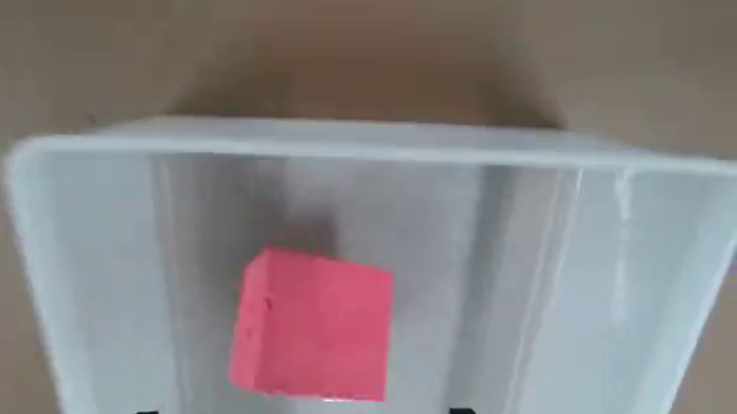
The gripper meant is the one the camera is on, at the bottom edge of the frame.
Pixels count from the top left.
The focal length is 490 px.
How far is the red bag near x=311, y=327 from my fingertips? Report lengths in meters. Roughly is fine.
~0.07 metres.
